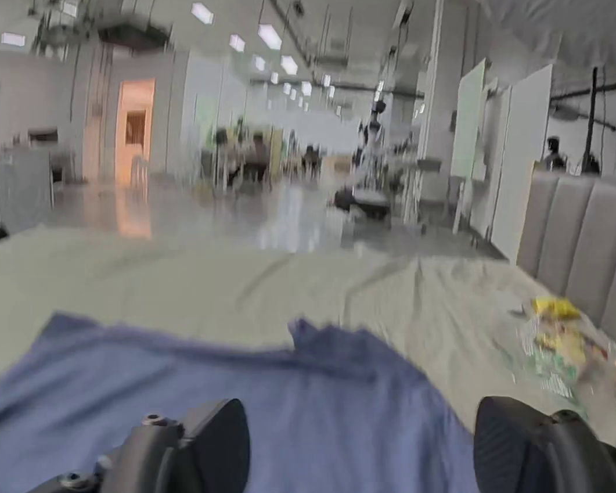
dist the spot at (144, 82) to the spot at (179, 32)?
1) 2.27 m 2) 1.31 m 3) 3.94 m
2
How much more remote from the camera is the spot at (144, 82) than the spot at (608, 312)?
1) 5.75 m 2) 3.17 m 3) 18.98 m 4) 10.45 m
1
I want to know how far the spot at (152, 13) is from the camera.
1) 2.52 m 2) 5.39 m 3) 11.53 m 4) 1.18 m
2
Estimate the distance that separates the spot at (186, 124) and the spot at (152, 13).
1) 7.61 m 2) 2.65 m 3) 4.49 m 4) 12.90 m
2
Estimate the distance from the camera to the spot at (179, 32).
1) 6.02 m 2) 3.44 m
1
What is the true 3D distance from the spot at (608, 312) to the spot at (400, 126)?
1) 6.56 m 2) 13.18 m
1
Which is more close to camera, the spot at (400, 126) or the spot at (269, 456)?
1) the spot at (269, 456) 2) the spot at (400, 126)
1
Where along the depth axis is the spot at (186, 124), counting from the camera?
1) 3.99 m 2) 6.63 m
2
